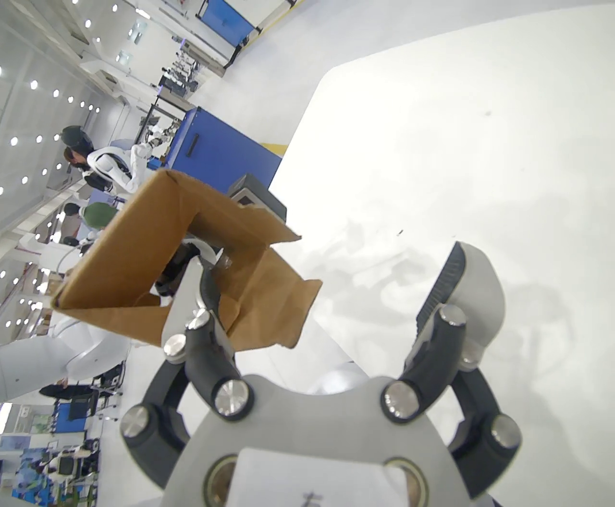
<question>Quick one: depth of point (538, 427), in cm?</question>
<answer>19.6</answer>
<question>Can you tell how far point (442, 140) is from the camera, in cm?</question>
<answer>36.3</answer>
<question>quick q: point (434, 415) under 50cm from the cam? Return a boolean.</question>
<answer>True</answer>
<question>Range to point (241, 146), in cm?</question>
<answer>142.1</answer>
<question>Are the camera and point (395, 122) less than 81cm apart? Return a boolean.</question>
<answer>True</answer>
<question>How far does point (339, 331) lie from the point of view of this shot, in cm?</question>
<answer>38.0</answer>
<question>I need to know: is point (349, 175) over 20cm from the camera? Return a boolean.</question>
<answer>True</answer>
